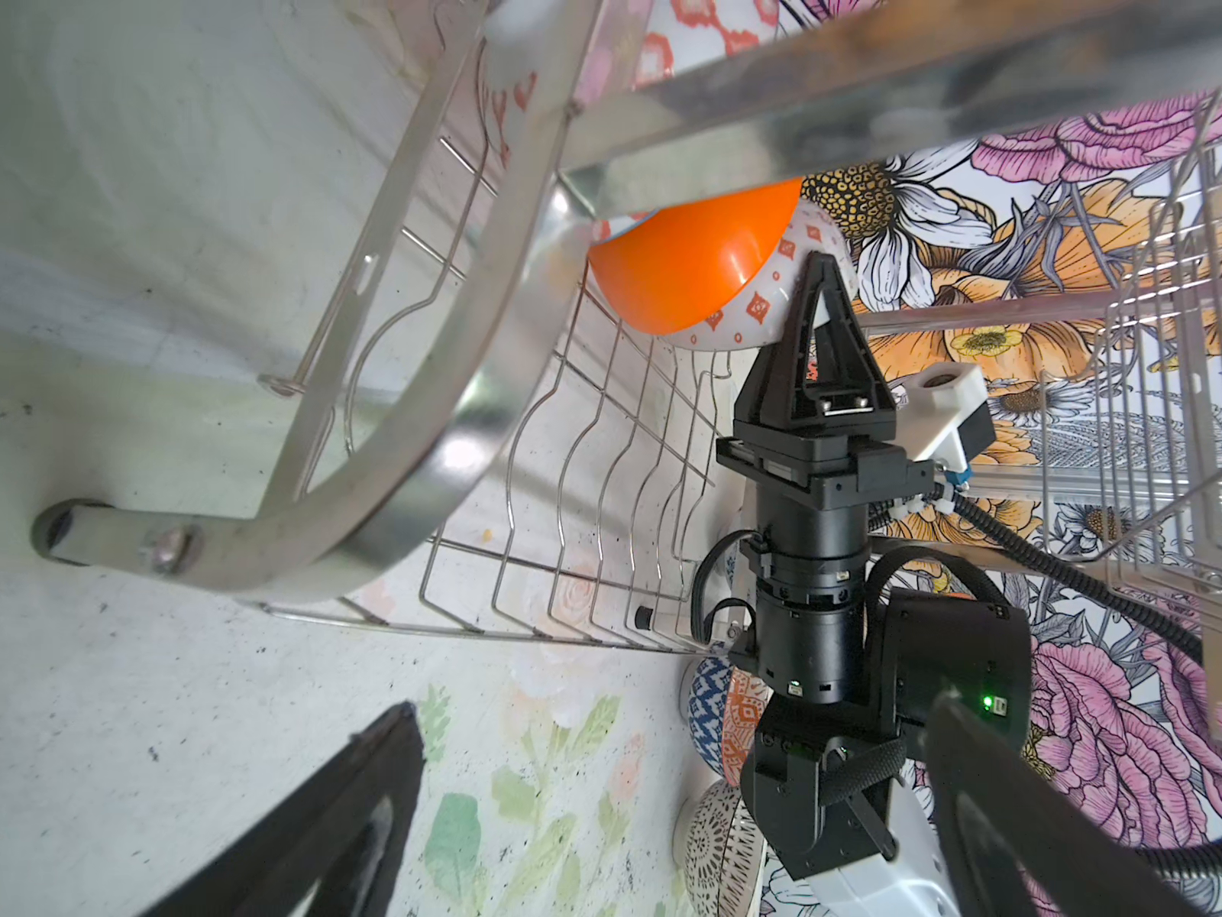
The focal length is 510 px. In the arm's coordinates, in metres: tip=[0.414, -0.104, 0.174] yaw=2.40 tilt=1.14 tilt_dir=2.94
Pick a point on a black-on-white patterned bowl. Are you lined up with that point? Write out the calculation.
Black-on-white patterned bowl: pixel (716, 849)
Where the gripper would land if it went straight down: (232, 613)
Offset right in the picture ~ 0.298 m
Offset up in the picture ~ -0.247 m
Picture right, in the arm's axes = (cos(yaw), sin(yaw)) = (cos(2.40), sin(2.40)) = (-0.737, 0.675)
Picture up, in the arm's axes = (-sin(yaw), cos(yaw)) = (-0.675, -0.737)
Move = offset right * picture right + offset up * picture up = 0.298 * (-0.737, 0.675) + (-0.247) * (-0.675, -0.737) = (-0.053, 0.383) m
Target = tip + move = (0.414, -0.104) + (-0.053, 0.383) = (0.361, 0.279) m
Length of the move = sqrt((-0.053)**2 + 0.383**2) = 0.387 m
Lined up (within 0.02 m)? 0.387 >= 0.02, so no
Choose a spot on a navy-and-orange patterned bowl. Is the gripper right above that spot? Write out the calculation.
Navy-and-orange patterned bowl: pixel (711, 698)
Where the gripper would land if it went straight down: (232, 613)
Offset right in the picture ~ 0.305 m
Offset up in the picture ~ -0.139 m
Picture right, in the arm's axes = (cos(yaw), sin(yaw)) = (cos(2.40), sin(2.40)) = (-0.737, 0.675)
Picture up, in the arm's axes = (-sin(yaw), cos(yaw)) = (-0.675, -0.737)
Move = offset right * picture right + offset up * picture up = 0.305 * (-0.737, 0.675) + (-0.139) * (-0.675, -0.737) = (-0.131, 0.308) m
Target = tip + move = (0.414, -0.104) + (-0.131, 0.308) = (0.283, 0.204) m
Length of the move = sqrt((-0.131)**2 + 0.308**2) = 0.335 m
Lined up (within 0.02 m)? 0.335 >= 0.02, so no
